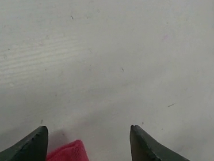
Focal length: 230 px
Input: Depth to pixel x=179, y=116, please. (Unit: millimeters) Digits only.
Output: 285
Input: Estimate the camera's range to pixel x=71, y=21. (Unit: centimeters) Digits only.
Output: 22.1
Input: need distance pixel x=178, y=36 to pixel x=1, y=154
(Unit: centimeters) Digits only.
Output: 25.5
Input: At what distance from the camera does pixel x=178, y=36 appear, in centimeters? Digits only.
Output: 29.0
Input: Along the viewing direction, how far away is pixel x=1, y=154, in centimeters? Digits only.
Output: 9.1
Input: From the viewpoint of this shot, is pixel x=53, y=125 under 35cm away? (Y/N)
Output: Y.
